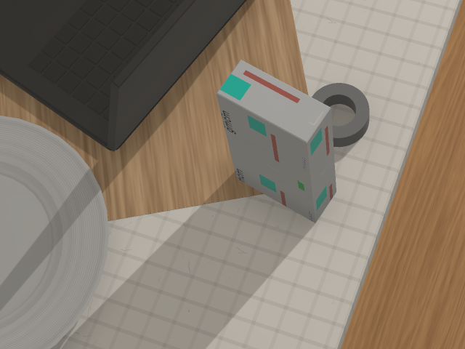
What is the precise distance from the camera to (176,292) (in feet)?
3.561

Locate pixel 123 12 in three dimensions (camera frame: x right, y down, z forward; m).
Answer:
(-0.105, -0.156, 1.192)

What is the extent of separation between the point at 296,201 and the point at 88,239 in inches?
7.41

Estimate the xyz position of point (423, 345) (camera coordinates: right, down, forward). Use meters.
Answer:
(0.267, 0.238, 1.724)

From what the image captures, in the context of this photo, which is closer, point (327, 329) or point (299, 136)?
point (299, 136)

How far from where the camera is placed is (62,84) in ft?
3.827

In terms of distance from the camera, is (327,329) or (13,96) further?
(13,96)

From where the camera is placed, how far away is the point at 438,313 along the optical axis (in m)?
1.740

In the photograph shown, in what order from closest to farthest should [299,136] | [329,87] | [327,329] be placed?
1. [299,136]
2. [327,329]
3. [329,87]

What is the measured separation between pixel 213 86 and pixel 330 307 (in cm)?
24.3

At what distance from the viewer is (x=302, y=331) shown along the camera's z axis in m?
1.060

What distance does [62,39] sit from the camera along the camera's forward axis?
118.6 cm

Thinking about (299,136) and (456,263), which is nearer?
(299,136)

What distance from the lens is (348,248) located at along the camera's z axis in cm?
108.6

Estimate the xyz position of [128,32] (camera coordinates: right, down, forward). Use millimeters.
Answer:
(-99, -136, 1182)

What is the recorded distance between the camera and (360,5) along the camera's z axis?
1184mm

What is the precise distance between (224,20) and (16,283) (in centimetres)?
31.4

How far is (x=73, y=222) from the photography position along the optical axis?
1.111m

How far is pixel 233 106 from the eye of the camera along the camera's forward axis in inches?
38.27

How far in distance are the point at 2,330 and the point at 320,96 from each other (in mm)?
352

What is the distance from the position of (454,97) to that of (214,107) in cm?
80.2

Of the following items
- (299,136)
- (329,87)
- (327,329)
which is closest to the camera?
(299,136)

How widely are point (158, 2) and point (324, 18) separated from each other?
160mm
